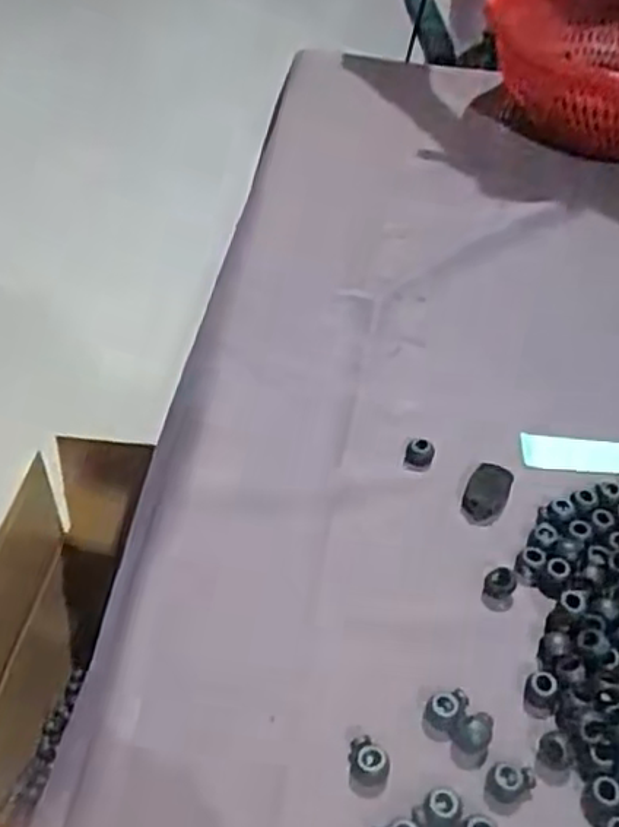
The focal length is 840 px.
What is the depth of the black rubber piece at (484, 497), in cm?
45.5
